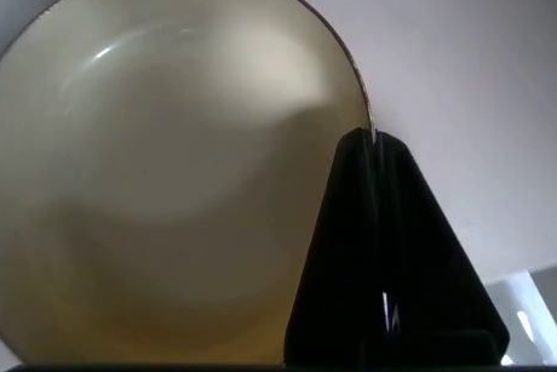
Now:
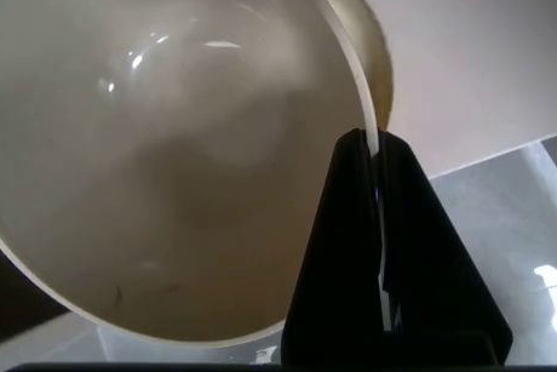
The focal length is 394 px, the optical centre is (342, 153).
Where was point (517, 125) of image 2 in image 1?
[541, 233]
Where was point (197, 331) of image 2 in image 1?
moved
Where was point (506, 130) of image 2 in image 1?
[526, 238]
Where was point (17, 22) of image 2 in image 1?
out of view
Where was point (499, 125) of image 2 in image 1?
[517, 231]
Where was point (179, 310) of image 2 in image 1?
out of view
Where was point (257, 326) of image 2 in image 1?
out of view
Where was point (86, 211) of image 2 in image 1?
out of view
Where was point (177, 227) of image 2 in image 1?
out of view
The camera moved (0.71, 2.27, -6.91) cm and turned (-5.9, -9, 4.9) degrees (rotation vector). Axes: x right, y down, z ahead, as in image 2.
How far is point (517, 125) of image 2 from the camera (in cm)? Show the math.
Same point in image 1: (541, 233)
Lens distortion: small
With the camera's turn undone = (541, 233) rotated by (5.9, 9, -4.9) degrees = (628, 176)
Parallax in x = 628 - 517 = 111 px
Pixels from centre = 628 - 342 = 286 px
Depth = (focal length * move right - pixels from centre * move ahead) / parallax = (394 * 0.71 - 286 * (-6.91)) / 111 = (279.74 - (-1976.26)) / 111 = 2256 / 111 = 20.3 cm
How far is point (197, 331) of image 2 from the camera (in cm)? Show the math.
Same point in image 1: it moved, so can't triangulate
Depth by eye: about 14.4 cm
